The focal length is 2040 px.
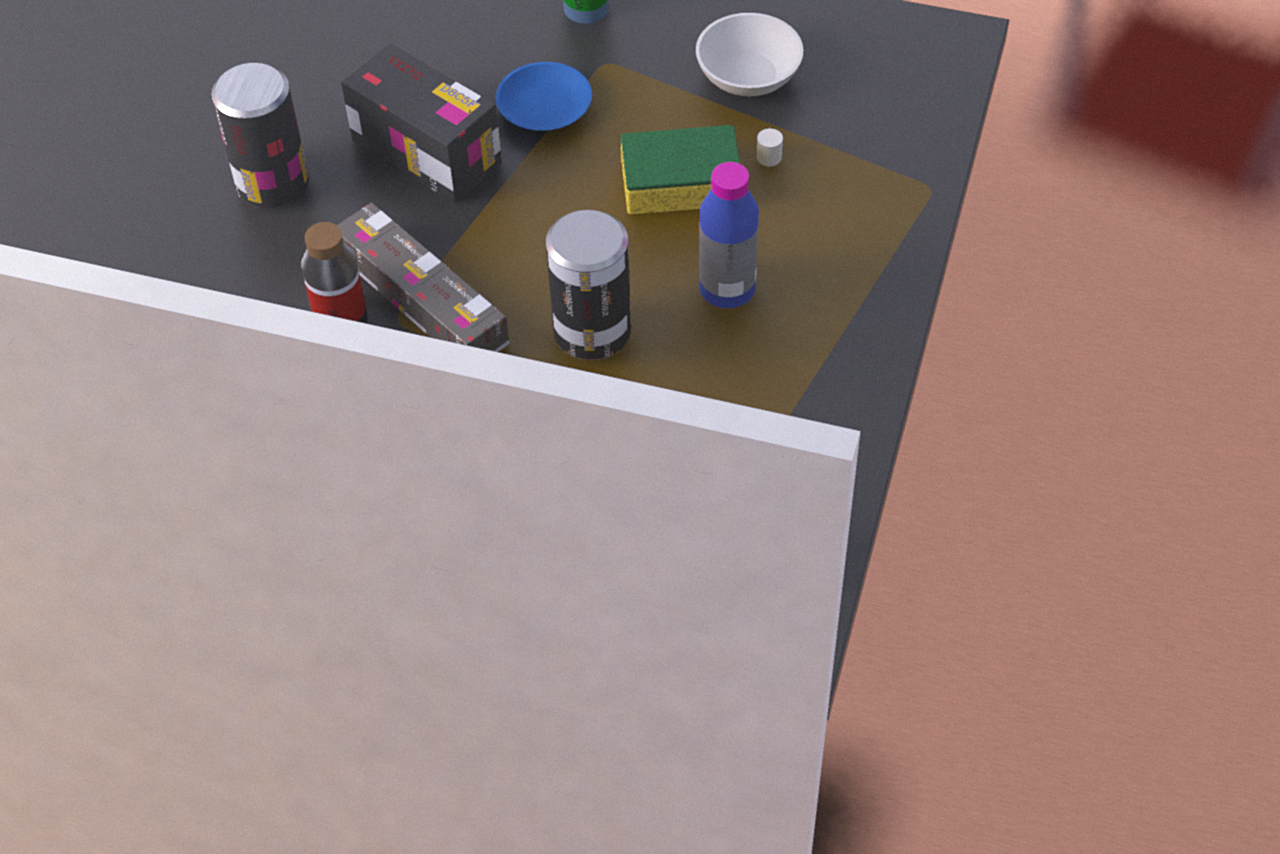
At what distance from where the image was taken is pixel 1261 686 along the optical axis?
2432 mm

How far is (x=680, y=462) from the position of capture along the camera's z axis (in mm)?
1123

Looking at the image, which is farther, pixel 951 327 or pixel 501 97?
pixel 951 327

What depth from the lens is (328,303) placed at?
1.693 m

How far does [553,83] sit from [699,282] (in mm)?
279

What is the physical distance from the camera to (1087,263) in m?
2.826

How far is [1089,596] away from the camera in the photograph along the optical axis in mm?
2510

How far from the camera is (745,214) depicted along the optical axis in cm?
166.2

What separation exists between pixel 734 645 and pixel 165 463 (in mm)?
376

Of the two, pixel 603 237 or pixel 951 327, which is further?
pixel 951 327

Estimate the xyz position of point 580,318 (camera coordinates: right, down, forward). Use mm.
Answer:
(-49, -89, 1665)

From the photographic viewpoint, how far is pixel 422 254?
1737 millimetres

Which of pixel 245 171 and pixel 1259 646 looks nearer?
pixel 245 171

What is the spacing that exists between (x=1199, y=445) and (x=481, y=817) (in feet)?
4.526

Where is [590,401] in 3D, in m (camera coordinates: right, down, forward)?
(-0.027, -0.014, 1.103)

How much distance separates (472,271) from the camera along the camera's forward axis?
1.774 meters

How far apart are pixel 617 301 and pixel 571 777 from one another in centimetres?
40.0
